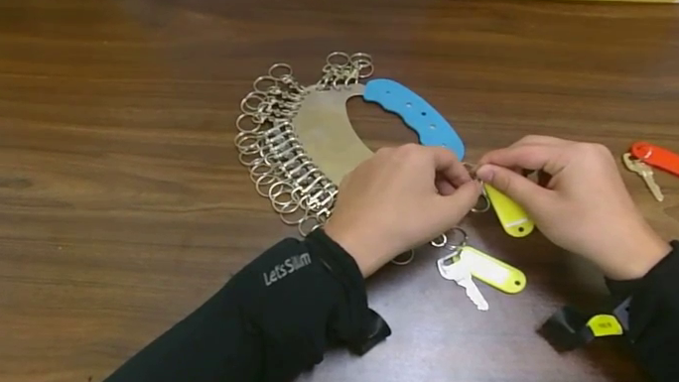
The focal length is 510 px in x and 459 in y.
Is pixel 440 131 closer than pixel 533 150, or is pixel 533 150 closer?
pixel 533 150

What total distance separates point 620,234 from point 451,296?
127 mm

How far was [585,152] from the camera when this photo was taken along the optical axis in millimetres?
331

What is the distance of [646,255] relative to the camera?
316 millimetres

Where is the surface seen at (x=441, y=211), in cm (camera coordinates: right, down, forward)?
(6.7, 1.5, 33.7)

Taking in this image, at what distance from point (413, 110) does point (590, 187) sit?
0.19 meters

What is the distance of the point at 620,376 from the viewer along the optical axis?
1.184ft

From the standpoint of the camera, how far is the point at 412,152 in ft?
1.13

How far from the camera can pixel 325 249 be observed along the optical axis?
1.028 ft

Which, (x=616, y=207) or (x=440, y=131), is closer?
(x=616, y=207)

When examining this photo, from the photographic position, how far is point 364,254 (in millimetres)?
315

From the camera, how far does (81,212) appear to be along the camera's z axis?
418 millimetres

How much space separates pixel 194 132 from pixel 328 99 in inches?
5.06

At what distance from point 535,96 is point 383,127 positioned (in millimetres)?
151

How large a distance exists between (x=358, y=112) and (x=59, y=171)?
272 mm

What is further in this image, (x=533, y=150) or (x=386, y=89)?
(x=386, y=89)

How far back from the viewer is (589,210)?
1.065ft

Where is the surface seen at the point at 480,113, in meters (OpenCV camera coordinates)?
(0.130, -0.080, 0.479)

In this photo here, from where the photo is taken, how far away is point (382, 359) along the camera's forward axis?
361 millimetres

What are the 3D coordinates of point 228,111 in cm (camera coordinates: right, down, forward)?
(-10.3, -8.2, 47.3)

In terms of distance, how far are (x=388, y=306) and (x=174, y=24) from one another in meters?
0.39
